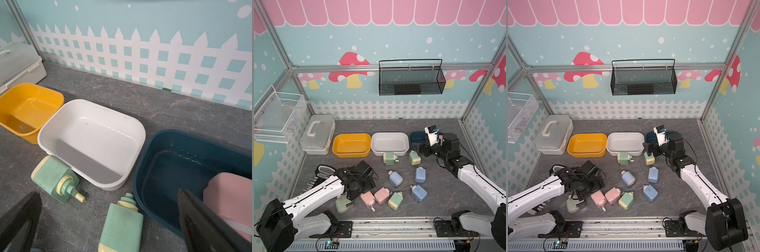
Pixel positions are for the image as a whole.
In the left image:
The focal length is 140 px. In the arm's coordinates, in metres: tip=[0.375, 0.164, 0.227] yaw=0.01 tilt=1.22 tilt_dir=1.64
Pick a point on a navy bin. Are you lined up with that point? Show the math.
Navy bin: at (192, 138)
Going straight down, the gripper lands at: (122, 233)
Gap right in the picture ≈ 0.149 m
Gap up in the picture ≈ 0.146 m
Picture right, in the arm's axes = (cos(yaw), sin(yaw)) = (cos(0.01), sin(0.01)) = (1.000, 0.010)
Picture up, in the arm's axes = (-sin(yaw), cos(yaw)) = (-0.010, 1.000)
Move = gap right · picture right + gap up · picture up = 0.149 · (1.000, 0.010) + 0.146 · (-0.010, 1.000) = (0.148, 0.147) m
Target = tip + move = (0.375, 0.164) + (0.148, 0.147) = (0.523, 0.311) m
Distance to move = √(0.148² + 0.147²) = 0.209 m
Lined up (within 0.02 m)? 0.209 ≥ 0.02, so no
